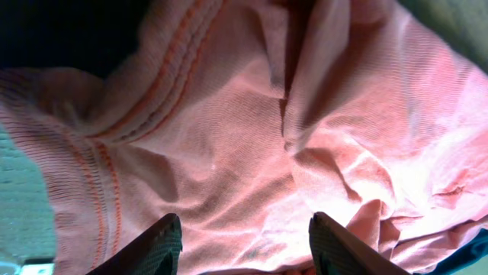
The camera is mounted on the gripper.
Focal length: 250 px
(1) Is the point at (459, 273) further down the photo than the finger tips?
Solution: Yes.
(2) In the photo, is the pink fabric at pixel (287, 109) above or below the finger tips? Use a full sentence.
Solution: In the photo, the pink fabric at pixel (287, 109) is above the finger tips.
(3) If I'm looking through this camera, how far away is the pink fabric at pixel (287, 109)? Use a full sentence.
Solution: The z-distance from the camera to the pink fabric is 3.7 in.
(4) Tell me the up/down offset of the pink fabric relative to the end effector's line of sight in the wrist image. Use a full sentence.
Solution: According to the wrist camera, the pink fabric sits relative to the claw's center line at 1.6 in up.
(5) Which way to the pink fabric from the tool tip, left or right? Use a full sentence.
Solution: To grasp the pink fabric, the jaws have to slide right.
